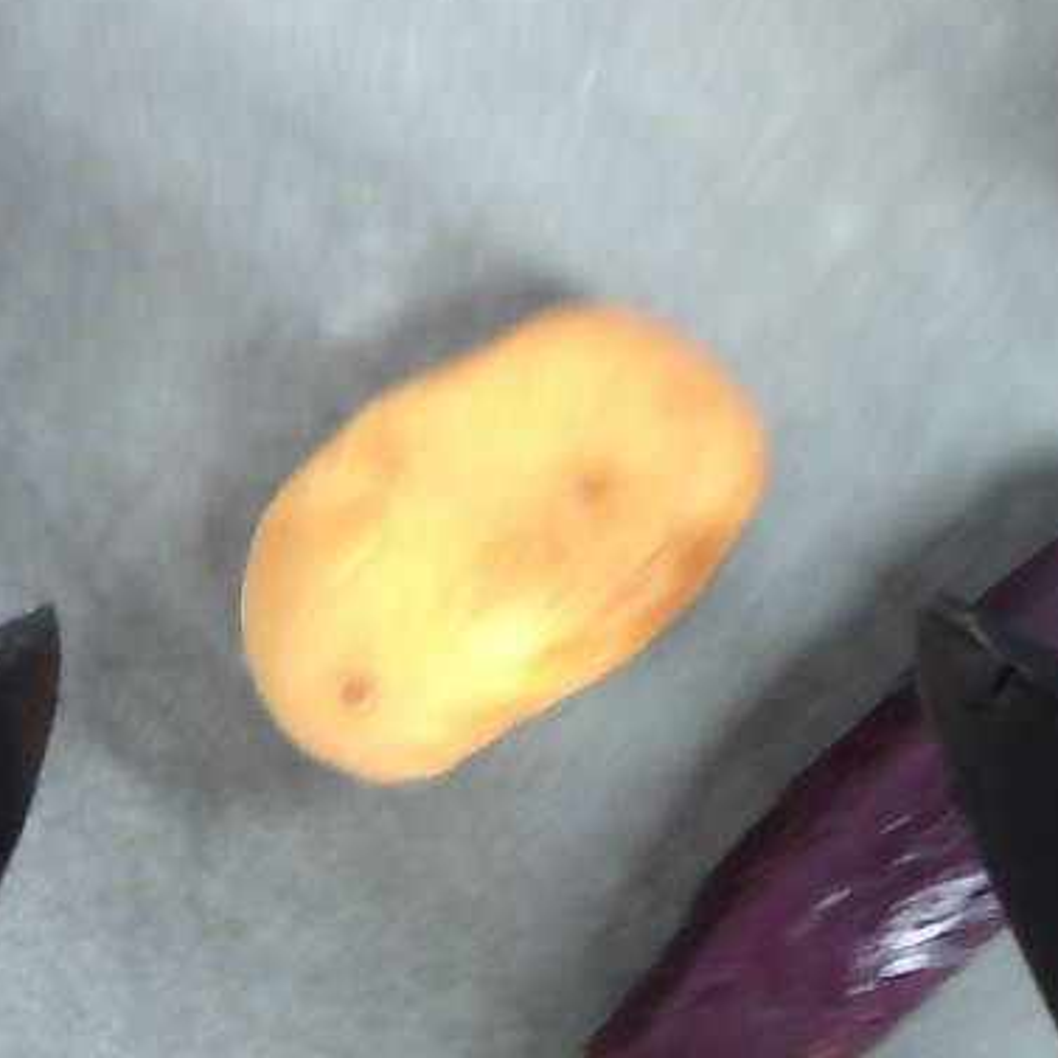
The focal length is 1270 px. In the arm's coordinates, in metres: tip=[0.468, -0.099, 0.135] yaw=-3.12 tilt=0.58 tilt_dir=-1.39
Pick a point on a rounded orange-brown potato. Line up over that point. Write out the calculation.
Rounded orange-brown potato: at (531, 503)
Where the gripper would land: (540, 648)
Gap right in the picture ~ -0.002 m
Gap up in the picture ~ 0.023 m
Picture right, in the arm's axes = (cos(yaw), sin(yaw)) = (cos(-3.12), sin(-3.12)) = (-1.000, -0.022)
Picture up, in the arm's axes = (-sin(yaw), cos(yaw)) = (0.022, -1.000)
Move = gap right * picture right + gap up * picture up = -0.002 * (-1.000, -0.022) + 0.023 * (0.022, -1.000) = (0.003, -0.023) m
Goal = tip + move = (0.468, -0.099) + (0.003, -0.023) = (0.471, -0.122) m
Distance to move = sqrt(0.003**2 + (-0.023)**2) = 0.023 m
Lined up before moving (within 0.02 m)? 0.023 >= 0.02, so no
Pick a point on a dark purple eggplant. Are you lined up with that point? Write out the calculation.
Dark purple eggplant: at (848, 902)
Where the gripper would land: (540, 648)
Gap right in the picture ~ 0.047 m
Gap up in the picture ~ -0.040 m
Picture right, in the arm's axes = (cos(yaw), sin(yaw)) = (cos(-3.12), sin(-3.12)) = (-1.000, -0.022)
Picture up, in the arm's axes = (-sin(yaw), cos(yaw)) = (0.022, -1.000)
Move = gap right * picture right + gap up * picture up = 0.047 * (-1.000, -0.022) + (-0.040) * (0.022, -1.000) = (-0.048, 0.039) m
Goal = tip + move = (0.468, -0.099) + (-0.048, 0.039) = (0.420, -0.060) m
Distance to move = sqrt((-0.048)**2 + 0.039**2) = 0.062 m
Lined up (within 0.02 m)? 0.062 >= 0.02, so no
